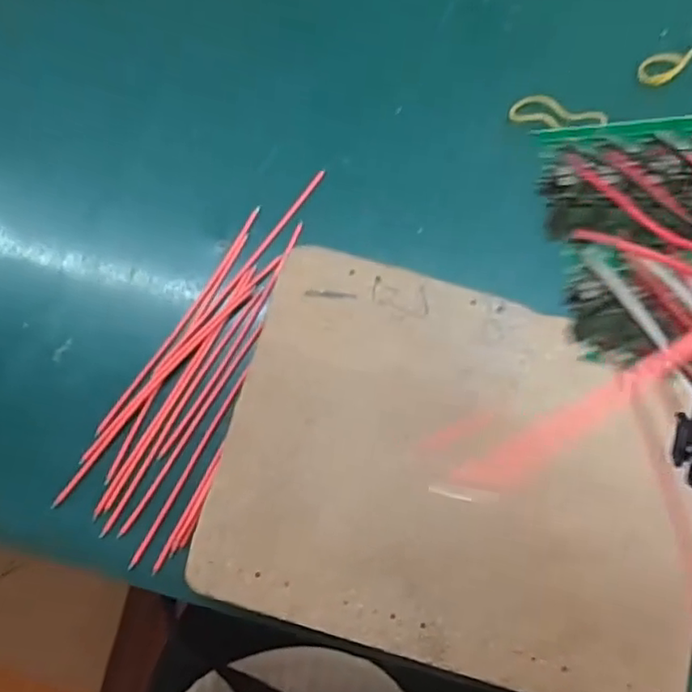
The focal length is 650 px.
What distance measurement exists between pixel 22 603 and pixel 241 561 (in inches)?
22.65

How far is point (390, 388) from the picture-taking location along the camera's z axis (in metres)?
0.30

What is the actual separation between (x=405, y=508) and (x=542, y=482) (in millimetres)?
62

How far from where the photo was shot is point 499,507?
28.1 centimetres

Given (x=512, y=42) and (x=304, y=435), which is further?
(x=512, y=42)

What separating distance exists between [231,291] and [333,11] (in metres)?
0.19

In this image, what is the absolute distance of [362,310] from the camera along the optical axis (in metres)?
0.31

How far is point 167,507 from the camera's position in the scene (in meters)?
0.31

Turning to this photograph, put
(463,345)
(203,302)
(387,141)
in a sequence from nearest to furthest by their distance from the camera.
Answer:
(463,345)
(203,302)
(387,141)

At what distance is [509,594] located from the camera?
0.884ft

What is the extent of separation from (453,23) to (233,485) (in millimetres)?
299

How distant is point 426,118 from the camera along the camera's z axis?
1.256 feet

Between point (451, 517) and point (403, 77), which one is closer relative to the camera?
point (451, 517)

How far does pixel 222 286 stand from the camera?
34.3 cm

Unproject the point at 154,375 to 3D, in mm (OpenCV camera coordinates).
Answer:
(-97, 16, 325)

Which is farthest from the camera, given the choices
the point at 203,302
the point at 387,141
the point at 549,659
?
the point at 387,141

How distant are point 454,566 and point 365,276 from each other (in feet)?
0.47

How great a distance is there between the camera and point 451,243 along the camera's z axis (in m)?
0.35

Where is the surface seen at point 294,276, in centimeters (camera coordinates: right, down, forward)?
(-2.5, -3.3, 31.8)

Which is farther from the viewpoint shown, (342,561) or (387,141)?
(387,141)

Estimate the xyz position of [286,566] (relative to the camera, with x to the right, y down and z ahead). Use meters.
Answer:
(-0.026, 0.097, 0.274)

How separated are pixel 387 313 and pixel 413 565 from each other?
11.8 cm

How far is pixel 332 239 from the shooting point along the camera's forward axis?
353 mm
